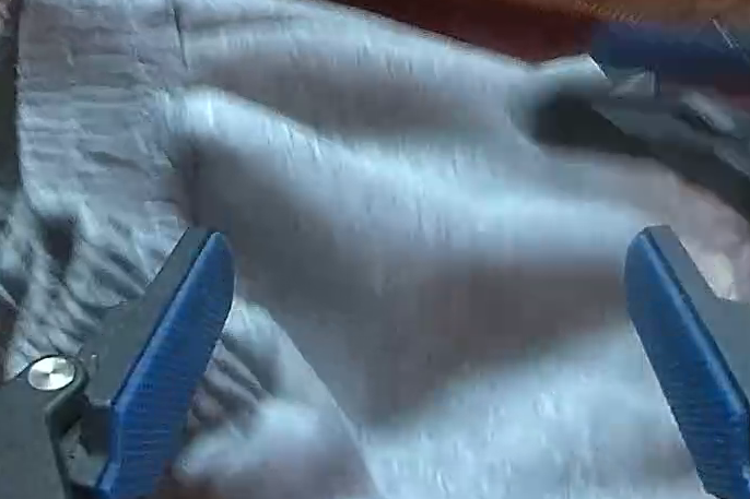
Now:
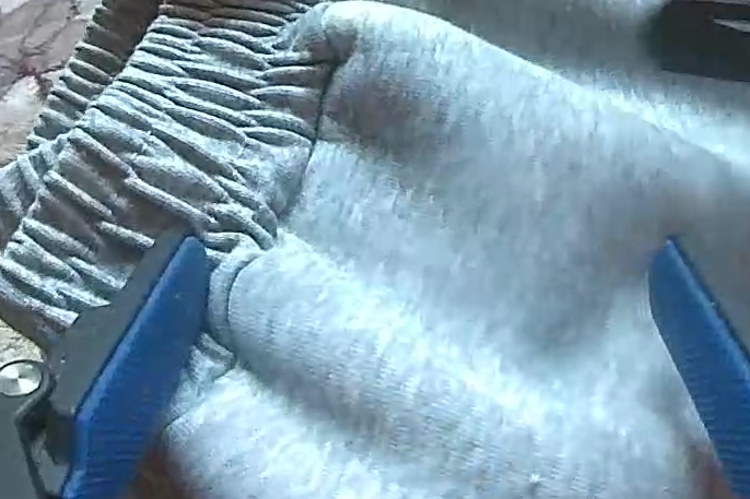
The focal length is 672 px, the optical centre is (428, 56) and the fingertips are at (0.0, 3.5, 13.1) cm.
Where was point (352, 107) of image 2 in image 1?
[220, 180]
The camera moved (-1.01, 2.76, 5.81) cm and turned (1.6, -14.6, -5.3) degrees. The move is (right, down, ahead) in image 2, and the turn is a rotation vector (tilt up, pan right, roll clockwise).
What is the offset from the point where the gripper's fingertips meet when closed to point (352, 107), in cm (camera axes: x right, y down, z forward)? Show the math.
Same point in image 1: (220, 180)
Lens distortion: too large to triangulate
Depth by eye ≈ 14.4 cm
Right of the camera = (x - centre x) * depth / focal length = (352 - 428) * 14.4 / 672 = -1.6 cm
Down from the camera = (y - centre y) * depth / focal length = (107 - 56) * 14.4 / 672 = 1.1 cm
From the fingertips = (right, down, depth) - fingertips = (-1.6, 1.1, 14.4) - (0.0, 3.5, 13.1) = (-1.6, -2.4, 1.3) cm
If I closed now, would that point be between the fingertips? no
